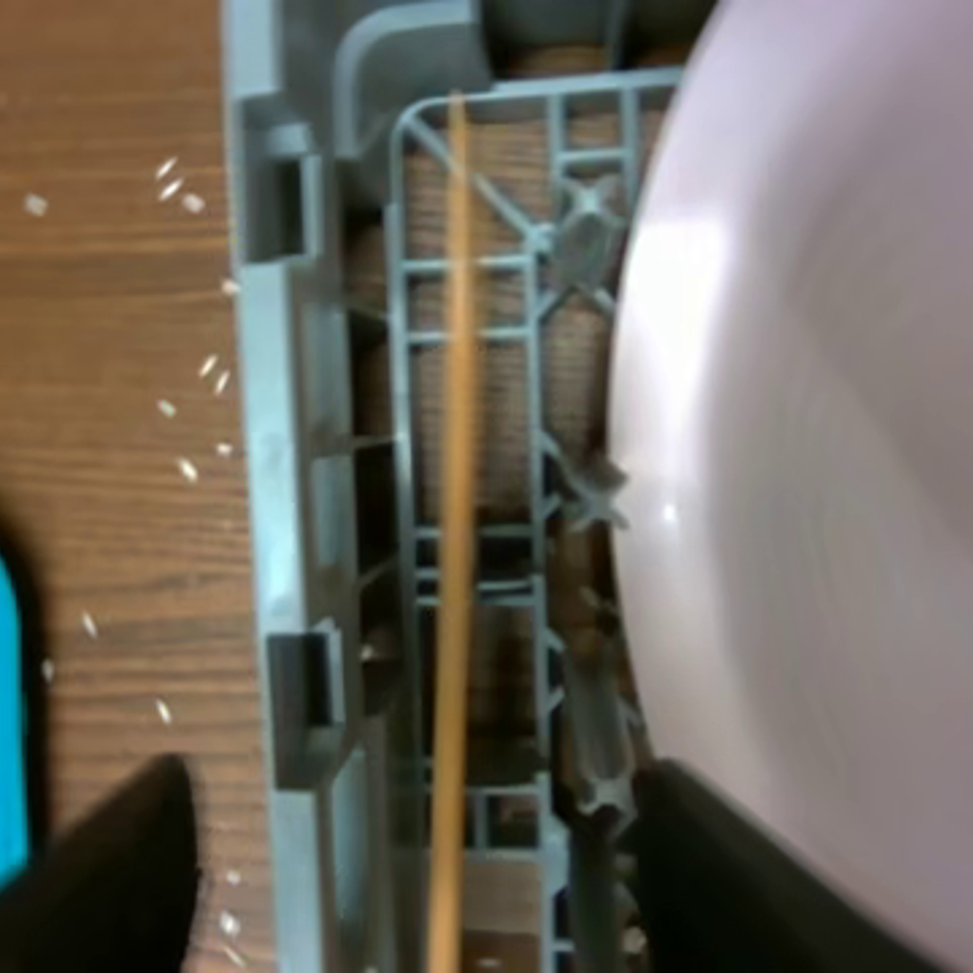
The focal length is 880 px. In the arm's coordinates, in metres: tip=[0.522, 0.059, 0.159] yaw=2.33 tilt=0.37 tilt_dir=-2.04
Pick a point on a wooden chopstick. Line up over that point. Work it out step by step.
Wooden chopstick: at (455, 620)
Going straight down, the gripper lands at: (485, 569)
Offset right in the image ≈ -0.007 m
Offset up in the image ≈ -0.013 m
Image right, in the arm's axes = (cos(yaw), sin(yaw)) = (cos(2.33), sin(2.33)) = (-0.688, 0.725)
Image up, in the arm's axes = (-sin(yaw), cos(yaw)) = (-0.725, -0.688)
Move = offset right × image right + offset up × image up = -0.007 × (-0.688, 0.725) + (-0.013) × (-0.725, -0.688) = (0.014, 0.004) m
Goal = tip + move = (0.522, 0.059) + (0.014, 0.004) = (0.536, 0.063) m
Length of the move = √(0.014² + 0.004²) = 0.015 m
Lined up before the move (within 0.02 m)? 0.015 < 0.02, so yes
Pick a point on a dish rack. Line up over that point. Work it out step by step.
Dish rack: at (341, 68)
Going straight down, the gripper lands at: (485, 569)
Offset right in the image ≈ -0.028 m
Offset up in the image ≈ 0.115 m
Image right, in the arm's axes = (cos(yaw), sin(yaw)) = (cos(2.33), sin(2.33)) = (-0.688, 0.725)
Image up, in the arm's axes = (-sin(yaw), cos(yaw)) = (-0.725, -0.688)
Move = offset right × image right + offset up × image up = -0.028 × (-0.688, 0.725) + 0.115 × (-0.725, -0.688) = (-0.064, -0.099) m
Goal = tip + move = (0.522, 0.059) + (-0.064, -0.099) = (0.458, -0.040) m
Length of the move = √((-0.064)² + (-0.099)²) = 0.118 m
Lined up before the move (within 0.02 m)? 0.118 ≥ 0.02, so no
